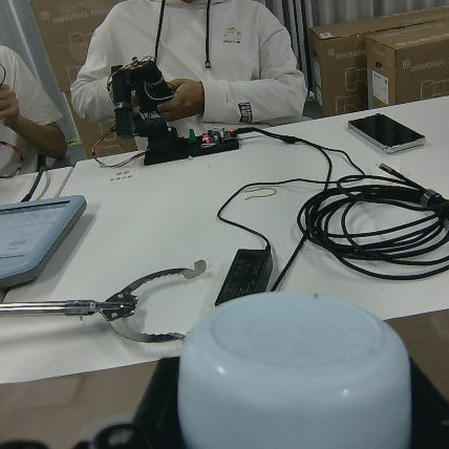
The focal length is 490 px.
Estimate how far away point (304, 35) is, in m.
3.120
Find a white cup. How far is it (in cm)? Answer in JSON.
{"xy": [286, 373], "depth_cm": 10.3}
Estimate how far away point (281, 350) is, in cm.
11.2
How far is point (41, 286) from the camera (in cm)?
68.6
